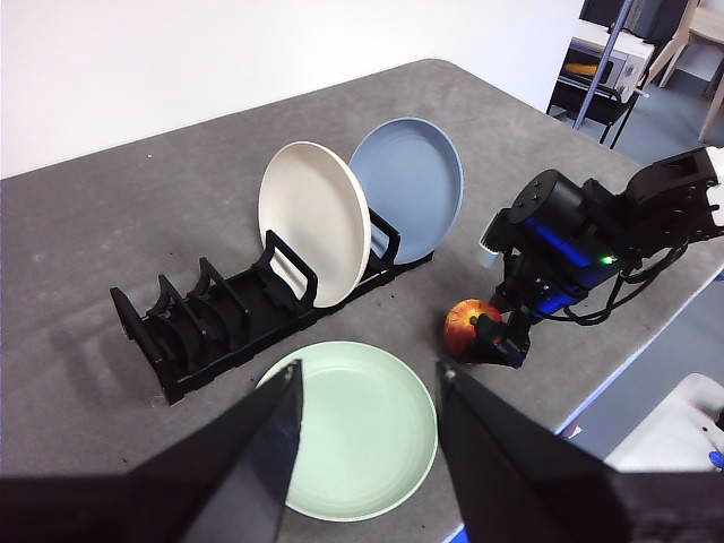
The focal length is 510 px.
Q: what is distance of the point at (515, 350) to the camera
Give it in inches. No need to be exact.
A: 21
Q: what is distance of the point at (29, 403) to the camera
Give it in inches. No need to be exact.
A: 21
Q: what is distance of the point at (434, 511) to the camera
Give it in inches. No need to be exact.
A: 20
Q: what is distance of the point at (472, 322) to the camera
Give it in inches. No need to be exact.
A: 23
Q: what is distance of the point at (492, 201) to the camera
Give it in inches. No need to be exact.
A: 34
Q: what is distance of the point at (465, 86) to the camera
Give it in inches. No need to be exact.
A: 45
